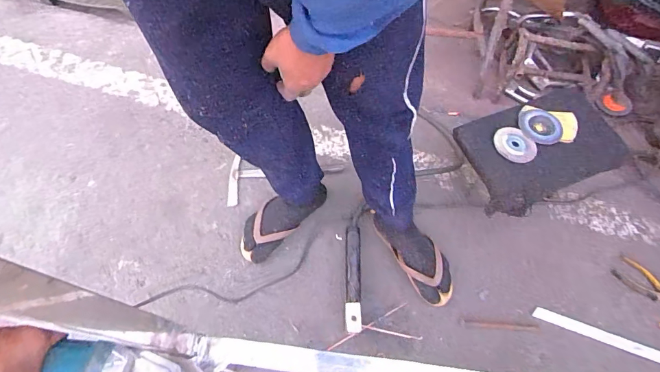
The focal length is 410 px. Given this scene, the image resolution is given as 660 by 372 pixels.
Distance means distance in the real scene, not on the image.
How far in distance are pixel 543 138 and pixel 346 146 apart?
1.500 ft

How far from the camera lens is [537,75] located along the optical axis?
3.877ft

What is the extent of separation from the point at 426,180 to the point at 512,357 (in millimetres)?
431

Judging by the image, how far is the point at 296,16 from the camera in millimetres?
431

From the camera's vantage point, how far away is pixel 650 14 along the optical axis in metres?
1.03

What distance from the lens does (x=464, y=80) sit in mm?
1224

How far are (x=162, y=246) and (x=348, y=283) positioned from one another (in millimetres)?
439

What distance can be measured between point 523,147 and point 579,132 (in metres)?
0.13

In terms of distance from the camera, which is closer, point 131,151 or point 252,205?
point 252,205

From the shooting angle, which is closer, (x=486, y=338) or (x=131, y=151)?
(x=486, y=338)

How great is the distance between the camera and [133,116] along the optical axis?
110.2 cm

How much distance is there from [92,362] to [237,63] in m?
0.36

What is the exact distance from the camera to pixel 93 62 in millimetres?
1076

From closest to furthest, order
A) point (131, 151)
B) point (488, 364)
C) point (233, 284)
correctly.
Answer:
point (488, 364) < point (233, 284) < point (131, 151)

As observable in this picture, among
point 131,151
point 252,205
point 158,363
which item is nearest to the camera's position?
point 158,363

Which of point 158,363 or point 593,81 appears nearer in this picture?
point 158,363

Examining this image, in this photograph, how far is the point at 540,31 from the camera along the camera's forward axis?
3.765 ft

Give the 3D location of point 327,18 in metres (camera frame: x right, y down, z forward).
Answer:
(-0.002, -0.172, 0.416)

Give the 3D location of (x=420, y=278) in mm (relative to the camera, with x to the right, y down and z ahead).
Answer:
(190, 193, 849)

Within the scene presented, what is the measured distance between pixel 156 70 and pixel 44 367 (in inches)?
38.16

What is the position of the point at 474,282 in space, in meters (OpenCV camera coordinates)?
(0.307, 0.205, 0.865)

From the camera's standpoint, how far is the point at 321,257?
90.7 centimetres

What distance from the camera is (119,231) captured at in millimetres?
960
